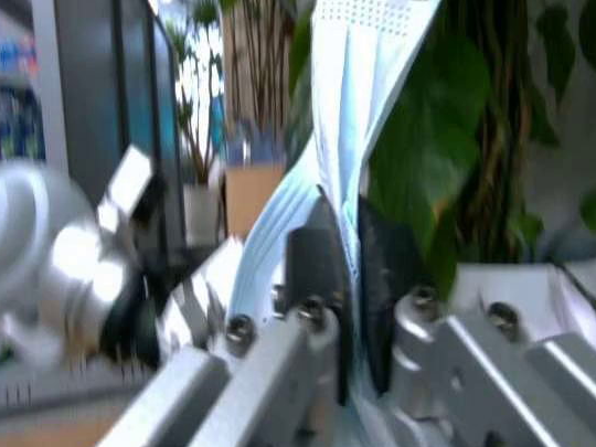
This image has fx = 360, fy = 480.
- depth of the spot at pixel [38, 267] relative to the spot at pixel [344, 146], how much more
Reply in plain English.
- Depth-wise, the spot at pixel [38, 267] exceeds the spot at pixel [344, 146] by 6.1 in.
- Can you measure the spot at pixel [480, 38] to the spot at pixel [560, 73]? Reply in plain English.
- The real-world distance between the spot at pixel [480, 38] and the spot at pixel [560, 73] is approximately 9.9 in.
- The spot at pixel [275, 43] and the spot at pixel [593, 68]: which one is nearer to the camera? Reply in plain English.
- Between the spot at pixel [275, 43] and the spot at pixel [593, 68], the one closer to the camera is the spot at pixel [593, 68].
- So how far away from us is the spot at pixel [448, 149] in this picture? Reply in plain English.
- The camera sees the spot at pixel [448, 149] at a depth of 14.9 in.
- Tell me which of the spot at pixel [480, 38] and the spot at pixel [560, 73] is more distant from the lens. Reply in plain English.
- Checking the spot at pixel [480, 38] against the spot at pixel [560, 73], the farther from the camera turns out to be the spot at pixel [560, 73].
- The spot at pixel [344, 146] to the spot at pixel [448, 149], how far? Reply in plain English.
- The straight-line distance between the spot at pixel [344, 146] and the spot at pixel [448, 149] is 11.1 in.
